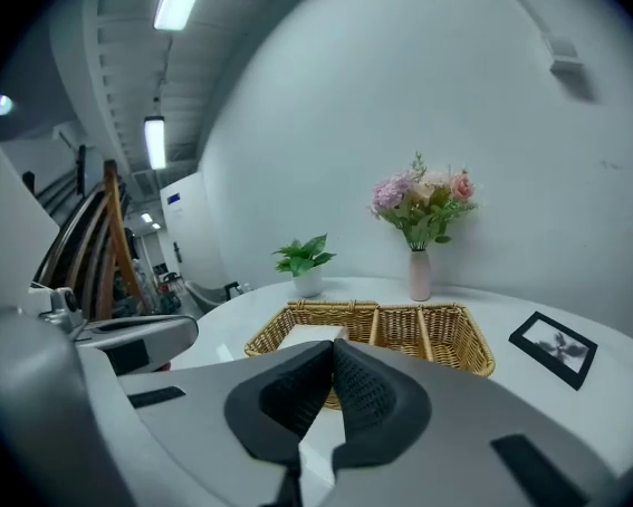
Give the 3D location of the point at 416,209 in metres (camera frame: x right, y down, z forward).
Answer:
(0.199, -0.090, 0.297)

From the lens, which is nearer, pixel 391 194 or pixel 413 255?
pixel 391 194

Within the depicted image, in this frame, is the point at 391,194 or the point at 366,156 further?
the point at 366,156

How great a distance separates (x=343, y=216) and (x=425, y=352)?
1.668 feet

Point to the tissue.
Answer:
[309, 335]

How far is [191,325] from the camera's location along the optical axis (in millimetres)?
132

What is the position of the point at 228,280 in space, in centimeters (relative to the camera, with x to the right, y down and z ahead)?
(-138.5, 41.9, 249.6)

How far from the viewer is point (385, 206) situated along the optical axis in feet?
1.003

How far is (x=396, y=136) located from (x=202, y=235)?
2.906 metres

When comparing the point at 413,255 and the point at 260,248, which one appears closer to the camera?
the point at 413,255

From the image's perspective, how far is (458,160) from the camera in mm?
294

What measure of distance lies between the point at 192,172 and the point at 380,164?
3.422 metres

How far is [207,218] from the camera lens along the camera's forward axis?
239.8 cm

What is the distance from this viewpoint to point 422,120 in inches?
12.55

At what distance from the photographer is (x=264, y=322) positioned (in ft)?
1.484

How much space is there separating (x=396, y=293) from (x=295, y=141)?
28.39 inches

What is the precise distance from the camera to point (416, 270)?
361 millimetres

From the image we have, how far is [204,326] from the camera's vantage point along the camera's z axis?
0.479 metres
